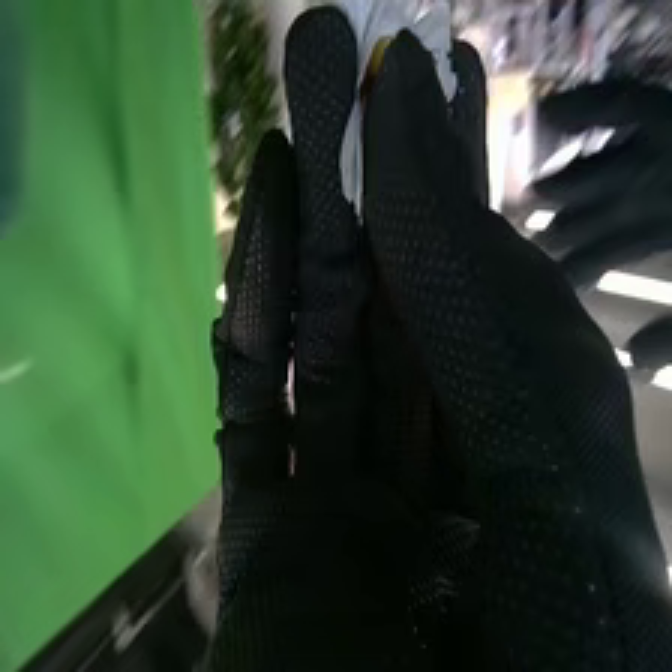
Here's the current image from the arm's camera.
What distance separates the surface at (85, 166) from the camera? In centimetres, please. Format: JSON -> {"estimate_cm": 106.2}
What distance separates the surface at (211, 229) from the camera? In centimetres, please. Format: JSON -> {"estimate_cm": 142.8}
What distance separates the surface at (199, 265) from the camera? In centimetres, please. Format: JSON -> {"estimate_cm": 139.9}
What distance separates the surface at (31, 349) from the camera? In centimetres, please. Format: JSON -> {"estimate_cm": 101.8}
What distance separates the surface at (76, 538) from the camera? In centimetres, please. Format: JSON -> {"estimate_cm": 116.9}
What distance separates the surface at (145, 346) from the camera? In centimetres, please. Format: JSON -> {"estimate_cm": 128.3}
